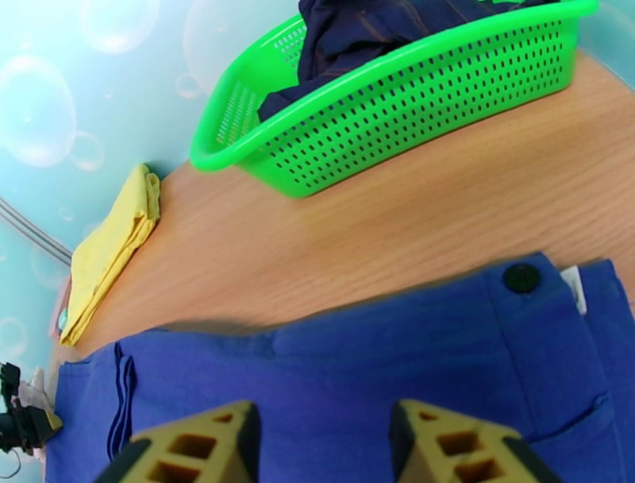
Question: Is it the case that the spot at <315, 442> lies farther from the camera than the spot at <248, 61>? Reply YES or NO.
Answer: NO.

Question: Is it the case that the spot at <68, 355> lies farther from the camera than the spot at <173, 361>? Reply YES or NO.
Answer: YES.

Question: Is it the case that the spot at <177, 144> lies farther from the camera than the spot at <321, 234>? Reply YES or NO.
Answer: YES.

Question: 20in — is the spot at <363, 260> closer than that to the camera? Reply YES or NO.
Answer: YES.

